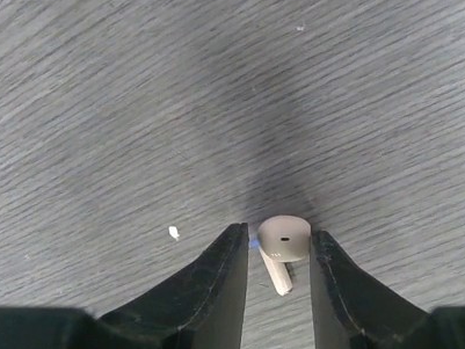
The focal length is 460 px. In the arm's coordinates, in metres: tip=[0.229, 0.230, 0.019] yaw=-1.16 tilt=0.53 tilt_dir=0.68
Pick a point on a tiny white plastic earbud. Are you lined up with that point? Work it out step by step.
Tiny white plastic earbud: pixel (284, 234)
Going straight down, the gripper lands at: (278, 233)
Gap right in the image ~ 0.002 m
Gap up in the image ~ -0.001 m
Image right, in the arm's axes = (cos(yaw), sin(yaw)) = (cos(-1.16), sin(-1.16)) = (0.399, -0.917)
Image up, in the arm's axes = (-sin(yaw), cos(yaw)) = (0.917, 0.399)
Move = gap right * image right + gap up * image up = 0.002 * (0.399, -0.917) + (-0.001) * (0.917, 0.399) = (0.000, -0.002) m
Target = tip + move = (0.229, 0.230) + (0.000, -0.002) = (0.229, 0.228) m
Distance to move = sqrt(0.000**2 + (-0.002)**2) = 0.002 m
Lined up (within 0.02 m)? 0.002 < 0.02, so yes
